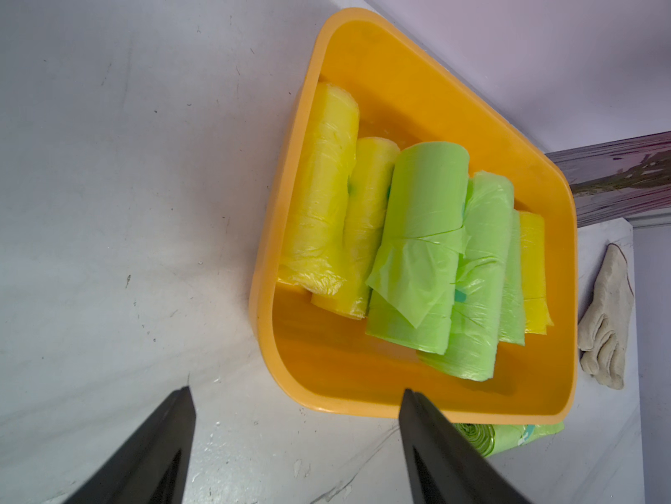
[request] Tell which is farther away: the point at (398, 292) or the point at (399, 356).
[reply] The point at (399, 356) is further away.
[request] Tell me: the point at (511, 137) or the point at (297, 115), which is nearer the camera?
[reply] It looks like the point at (297, 115) is nearer.
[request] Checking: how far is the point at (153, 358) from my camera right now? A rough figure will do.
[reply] Estimated at 7 in.
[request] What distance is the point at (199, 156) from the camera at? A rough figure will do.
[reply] Somewhere near 8 in.
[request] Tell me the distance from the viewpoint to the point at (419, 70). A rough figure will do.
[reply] About 9 in from the camera.
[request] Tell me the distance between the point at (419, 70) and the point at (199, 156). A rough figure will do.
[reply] About 7 in apart.
